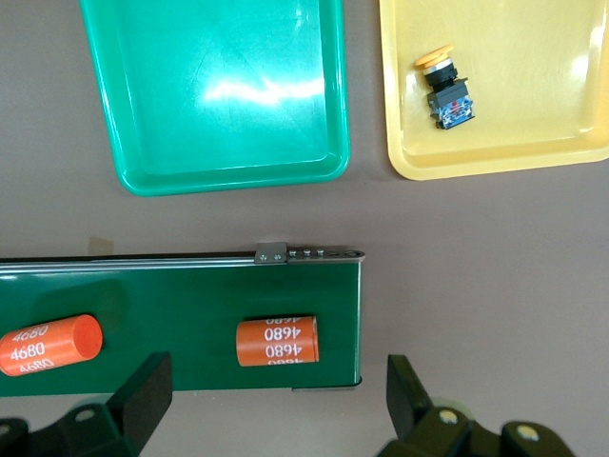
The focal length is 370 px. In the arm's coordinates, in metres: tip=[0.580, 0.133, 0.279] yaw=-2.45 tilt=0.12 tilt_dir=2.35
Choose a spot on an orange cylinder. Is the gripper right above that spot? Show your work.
Orange cylinder: pixel (67, 342)
Going straight down, the gripper lands at: (292, 225)
Gap right in the picture ≈ -0.226 m
Gap up in the picture ≈ -0.094 m
Picture right, in the arm's axes = (cos(yaw), sin(yaw)) = (cos(-2.45), sin(-2.45)) = (-0.770, -0.638)
Picture up, in the arm's axes = (-sin(yaw), cos(yaw)) = (0.638, -0.770)
Move = gap right * picture right + gap up * picture up = -0.226 * (-0.770, -0.638) + (-0.094) * (0.638, -0.770) = (0.114, 0.217) m
New position = tip + move = (0.580, 0.133) + (0.114, 0.217) = (0.694, 0.350) m
Length of the move = sqrt(0.114^2 + 0.217^2) = 0.245 m
Lined up (within 0.02 m)? 0.245 >= 0.02, so no
